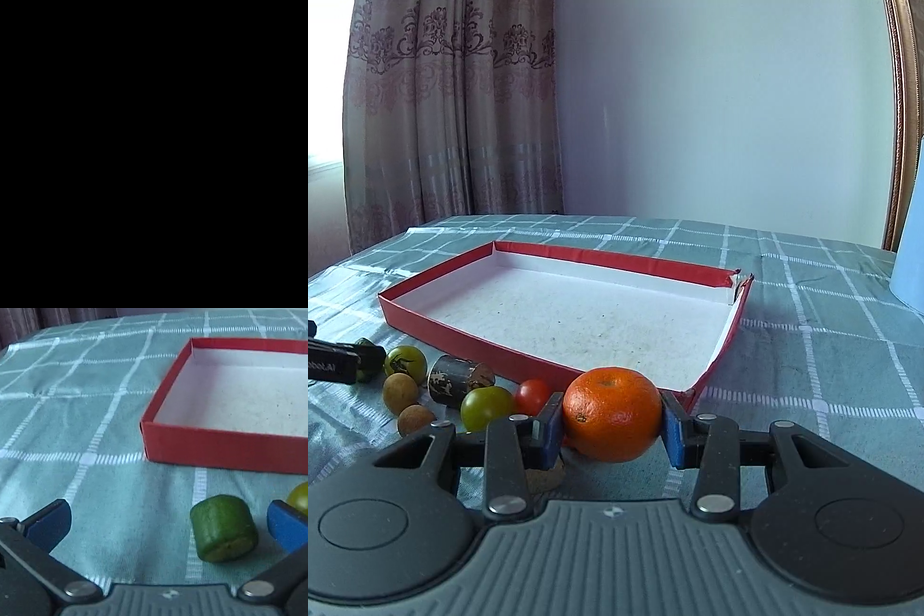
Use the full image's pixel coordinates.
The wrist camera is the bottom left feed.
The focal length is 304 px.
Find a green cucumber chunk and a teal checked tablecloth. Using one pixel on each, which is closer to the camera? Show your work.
Green cucumber chunk: at (226, 533), depth ≈ 14.0 cm
Teal checked tablecloth: at (37, 415), depth ≈ 30.0 cm
Comparison: 14.0 < 30.0
Closer to the camera: green cucumber chunk
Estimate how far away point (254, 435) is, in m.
0.181
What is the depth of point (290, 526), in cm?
10.7
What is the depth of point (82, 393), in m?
0.332
